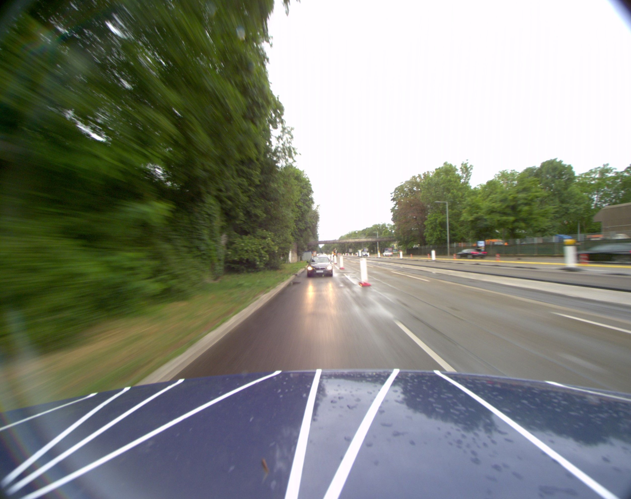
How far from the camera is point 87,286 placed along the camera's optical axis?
144 inches

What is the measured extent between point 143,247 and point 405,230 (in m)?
64.8

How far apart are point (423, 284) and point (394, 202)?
72.1m

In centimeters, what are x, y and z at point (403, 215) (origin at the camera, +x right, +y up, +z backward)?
(2515, 972, -6517)

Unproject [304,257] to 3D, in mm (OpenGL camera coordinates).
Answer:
(-2599, -1842, -54731)

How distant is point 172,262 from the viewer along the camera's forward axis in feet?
25.8

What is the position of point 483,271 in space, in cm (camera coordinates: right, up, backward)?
(921, -123, -1238)

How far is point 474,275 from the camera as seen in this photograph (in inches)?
449

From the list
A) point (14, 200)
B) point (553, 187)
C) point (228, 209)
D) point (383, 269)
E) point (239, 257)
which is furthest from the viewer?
point (553, 187)

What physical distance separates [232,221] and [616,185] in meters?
98.1

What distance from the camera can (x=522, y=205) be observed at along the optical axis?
28.6 m

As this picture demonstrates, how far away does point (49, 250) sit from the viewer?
3497 millimetres

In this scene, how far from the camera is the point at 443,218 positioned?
4732 centimetres

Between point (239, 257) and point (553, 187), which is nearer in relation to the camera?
point (239, 257)

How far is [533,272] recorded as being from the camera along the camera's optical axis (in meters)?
10.5

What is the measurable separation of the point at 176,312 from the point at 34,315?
2.73 meters

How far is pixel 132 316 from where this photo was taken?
5.33 m

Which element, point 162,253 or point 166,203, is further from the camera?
point 166,203

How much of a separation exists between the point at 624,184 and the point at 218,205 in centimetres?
10215

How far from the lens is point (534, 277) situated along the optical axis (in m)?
9.48

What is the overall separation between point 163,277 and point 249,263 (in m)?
8.89

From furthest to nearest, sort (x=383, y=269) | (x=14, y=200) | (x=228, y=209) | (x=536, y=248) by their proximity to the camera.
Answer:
(x=536, y=248) > (x=383, y=269) > (x=228, y=209) > (x=14, y=200)

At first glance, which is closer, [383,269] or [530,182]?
[383,269]
